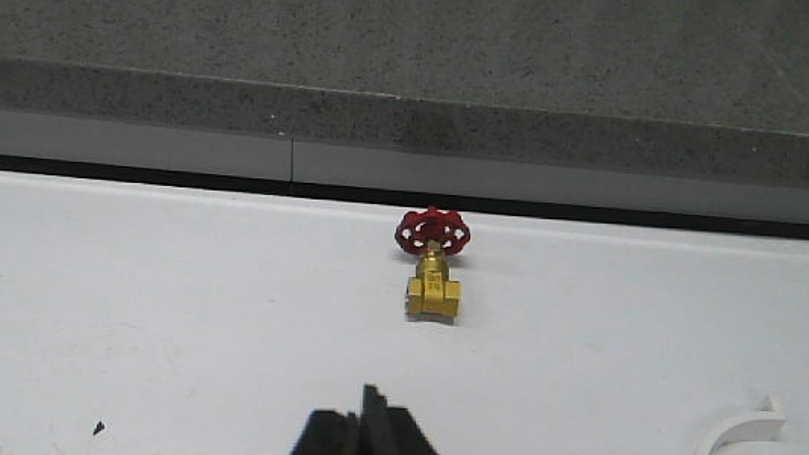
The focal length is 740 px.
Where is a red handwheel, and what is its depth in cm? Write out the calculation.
Position in the image: (440, 225)
Endpoints: (396, 230), (469, 230)
Apparent span = 469 − 396 = 73 px
Physical span ≈ 5.2 cm
Distance from the camera = focal length × physical span / apparent span = 740 × 5.2 / 73 = 52.7 cm
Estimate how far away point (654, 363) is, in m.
0.473
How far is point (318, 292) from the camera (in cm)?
50.2
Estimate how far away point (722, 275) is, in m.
0.539
